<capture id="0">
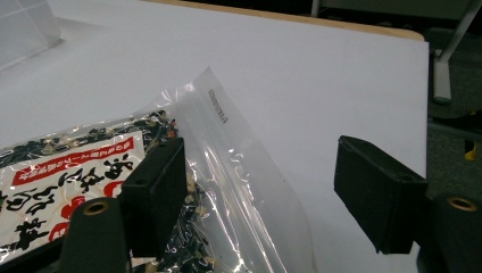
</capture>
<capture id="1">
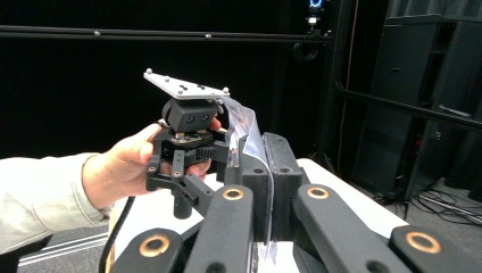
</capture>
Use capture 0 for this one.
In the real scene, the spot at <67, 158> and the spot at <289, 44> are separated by 266 millimetres, point to point.
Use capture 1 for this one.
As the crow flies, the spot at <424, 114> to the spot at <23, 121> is 1693 millimetres.
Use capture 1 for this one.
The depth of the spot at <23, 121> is 1009 millimetres.
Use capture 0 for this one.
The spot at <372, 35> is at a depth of 320 millimetres.
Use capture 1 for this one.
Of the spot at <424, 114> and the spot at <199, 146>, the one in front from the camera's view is the spot at <199, 146>.
